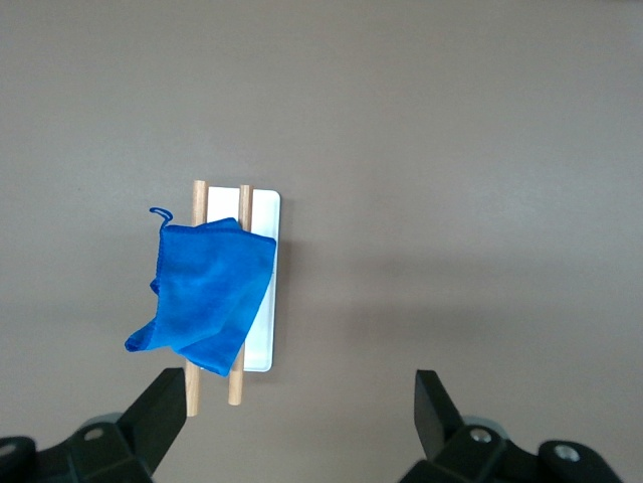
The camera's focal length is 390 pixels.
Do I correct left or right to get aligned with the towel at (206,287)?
left
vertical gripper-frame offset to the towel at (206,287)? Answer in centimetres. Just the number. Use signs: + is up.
0.8
